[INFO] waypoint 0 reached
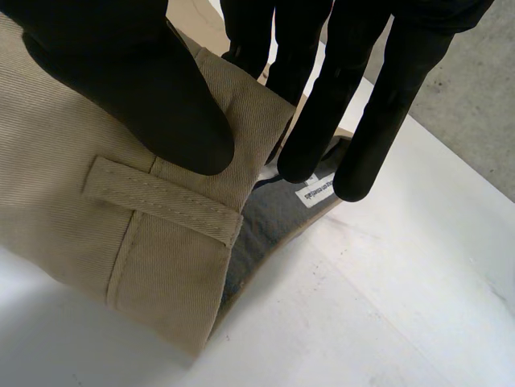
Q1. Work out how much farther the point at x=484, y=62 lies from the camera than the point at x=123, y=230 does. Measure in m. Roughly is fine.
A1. It's 0.45 m farther away.

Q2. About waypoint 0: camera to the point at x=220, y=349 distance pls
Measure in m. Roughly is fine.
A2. Looks like 0.15 m.

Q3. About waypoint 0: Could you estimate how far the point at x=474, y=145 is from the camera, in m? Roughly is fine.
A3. It's roughly 0.61 m from the lens.

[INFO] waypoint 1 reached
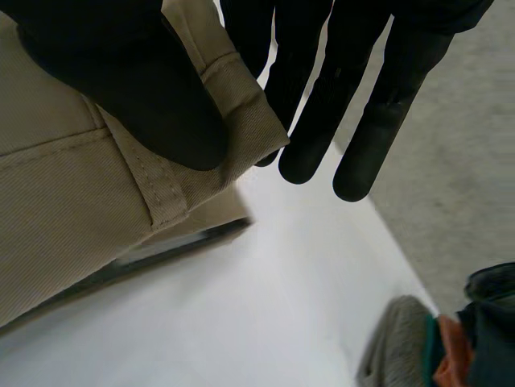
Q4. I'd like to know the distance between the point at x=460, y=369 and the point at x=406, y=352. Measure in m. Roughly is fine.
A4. ~0.05 m

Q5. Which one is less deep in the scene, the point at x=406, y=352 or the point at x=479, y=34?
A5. That would be the point at x=406, y=352.

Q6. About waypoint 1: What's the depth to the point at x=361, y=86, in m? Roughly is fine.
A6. About 0.61 m.

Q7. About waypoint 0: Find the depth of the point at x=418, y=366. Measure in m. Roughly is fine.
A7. 0.20 m from the camera.

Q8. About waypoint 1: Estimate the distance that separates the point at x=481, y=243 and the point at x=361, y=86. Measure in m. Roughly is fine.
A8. ~0.36 m

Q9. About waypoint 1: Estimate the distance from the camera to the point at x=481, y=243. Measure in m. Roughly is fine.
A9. Estimated at 0.57 m.

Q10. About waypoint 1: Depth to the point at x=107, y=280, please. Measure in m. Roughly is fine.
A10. I'd estimate 0.18 m.

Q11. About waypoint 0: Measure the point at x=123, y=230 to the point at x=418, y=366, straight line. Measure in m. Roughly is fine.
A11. Estimated: 0.20 m.

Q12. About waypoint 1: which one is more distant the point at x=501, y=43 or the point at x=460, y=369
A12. The point at x=501, y=43 is the farther one.

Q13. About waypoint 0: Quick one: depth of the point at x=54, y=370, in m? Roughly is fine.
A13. Looks like 0.13 m.

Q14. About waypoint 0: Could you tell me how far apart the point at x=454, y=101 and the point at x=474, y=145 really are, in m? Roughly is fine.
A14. They're about 0.09 m apart.

